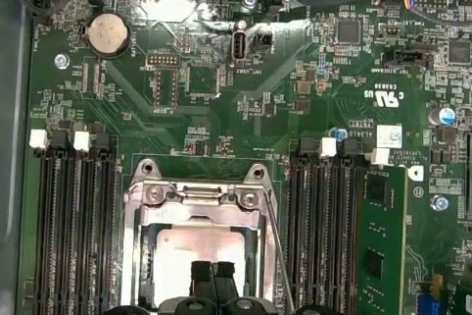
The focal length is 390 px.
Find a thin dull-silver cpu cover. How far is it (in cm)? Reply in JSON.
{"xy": [199, 197], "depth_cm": 18.9}
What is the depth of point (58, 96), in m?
0.197
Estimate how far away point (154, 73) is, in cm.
19.8
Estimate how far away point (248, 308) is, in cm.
11.1
